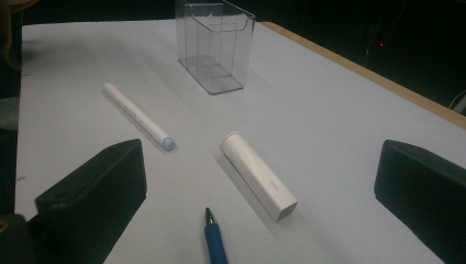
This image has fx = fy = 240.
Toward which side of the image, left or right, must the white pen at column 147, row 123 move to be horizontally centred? right
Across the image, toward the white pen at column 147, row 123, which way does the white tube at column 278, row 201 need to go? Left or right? left
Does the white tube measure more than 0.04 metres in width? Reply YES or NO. NO
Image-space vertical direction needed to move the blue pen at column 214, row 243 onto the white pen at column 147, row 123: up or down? up
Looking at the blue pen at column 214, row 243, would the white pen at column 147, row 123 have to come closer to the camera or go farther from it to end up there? closer
